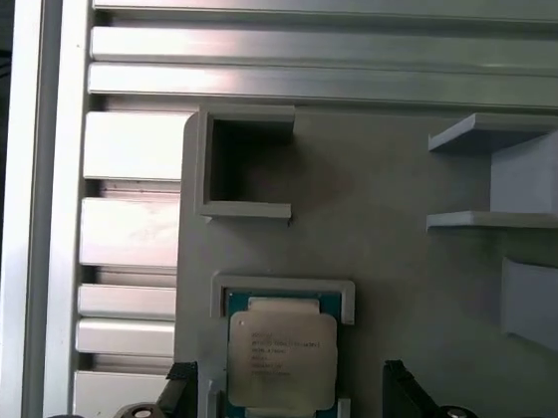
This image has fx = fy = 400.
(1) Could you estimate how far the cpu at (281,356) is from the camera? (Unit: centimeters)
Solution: 15.5 cm
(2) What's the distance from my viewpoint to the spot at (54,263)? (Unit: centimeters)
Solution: 17.8 cm
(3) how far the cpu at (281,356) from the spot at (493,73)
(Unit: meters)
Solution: 0.158 m
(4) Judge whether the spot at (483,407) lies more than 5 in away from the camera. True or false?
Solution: true
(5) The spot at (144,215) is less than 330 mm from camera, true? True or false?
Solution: true
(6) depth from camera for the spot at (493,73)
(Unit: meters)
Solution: 0.184 m
